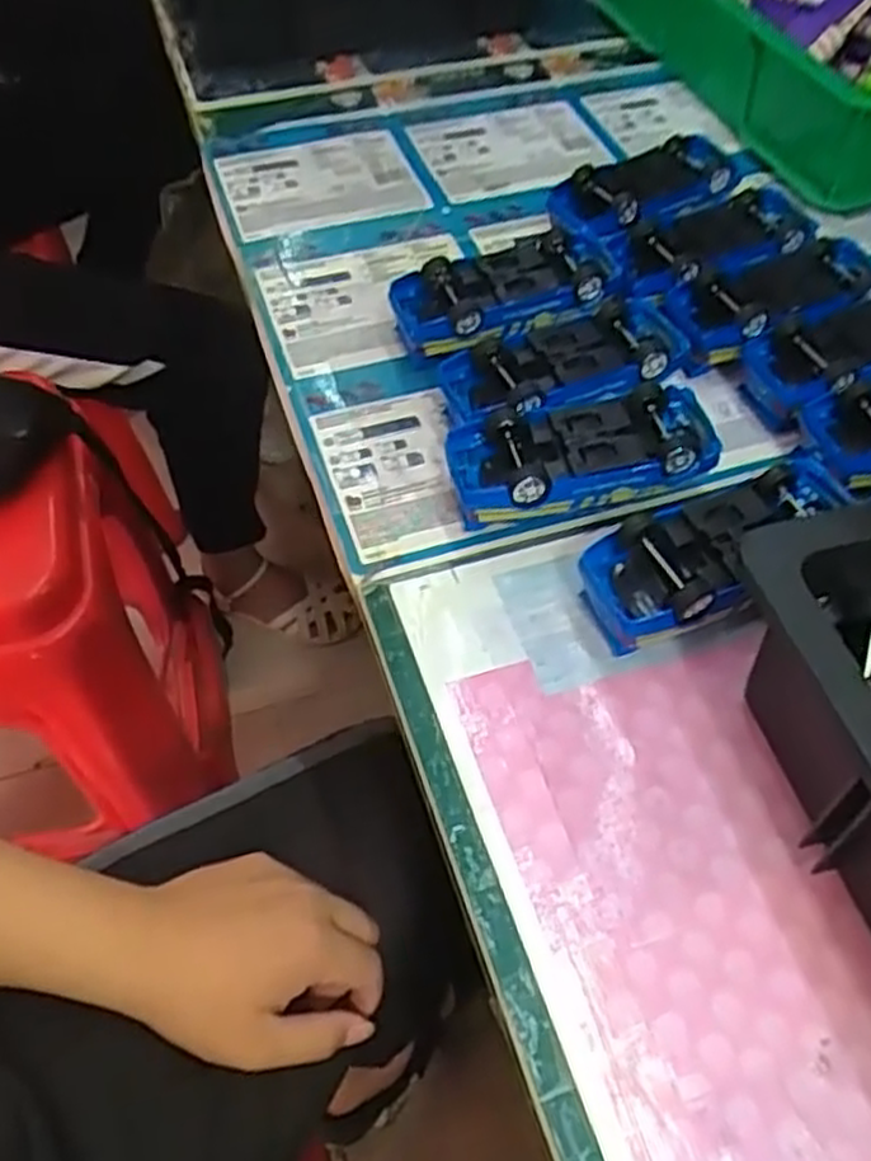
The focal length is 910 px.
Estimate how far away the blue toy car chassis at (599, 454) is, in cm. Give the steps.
Opposite edges: (451, 480), (714, 427)
Physical size ≈ 13.7 cm
Size in the image = √((714 − 451)² + (480 − 427)²) = 268 px
Distance = focal length × physical size / size in the image = 910 × 13.7 / 268 = 46.5 cm
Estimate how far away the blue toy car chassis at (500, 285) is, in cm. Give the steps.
Opposite edges: (396, 330), (600, 255)
Physical size ≈ 13.0 cm
Size in the image = √((600 − 396)² + (330 − 255)²) = 217 px
Distance = focal length × physical size / size in the image = 910 × 13.0 / 217 = 54.5 cm
